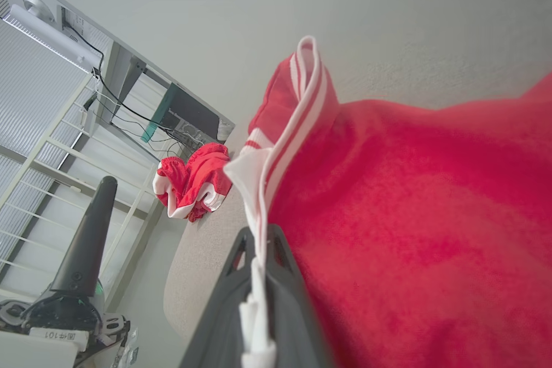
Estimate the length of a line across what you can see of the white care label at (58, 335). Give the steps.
Real size ≈ 3.1 cm
Edge pixels: (30, 329), (87, 342)
Size in pixels = √((87 - 30)² + (342 - 329)²) = 58 px
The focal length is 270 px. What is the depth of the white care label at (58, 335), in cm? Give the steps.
Depth = focal length × real size / size in pixels = 270 × 3.1 / 58 = 14.4 cm
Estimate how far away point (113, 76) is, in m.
1.072
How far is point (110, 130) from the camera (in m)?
1.642
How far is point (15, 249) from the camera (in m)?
1.859
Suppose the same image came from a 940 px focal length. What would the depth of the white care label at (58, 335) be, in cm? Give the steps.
Depth = focal length × real size / size in pixels = 940 × 3.1 / 58 = 50.2 cm
